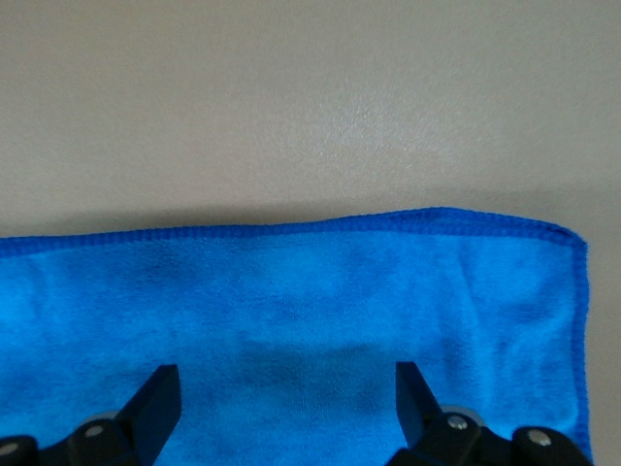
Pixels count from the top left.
Question: Compute the distance from the fingertips to the towel at (292, 302). Round it.
Answer: 3 cm

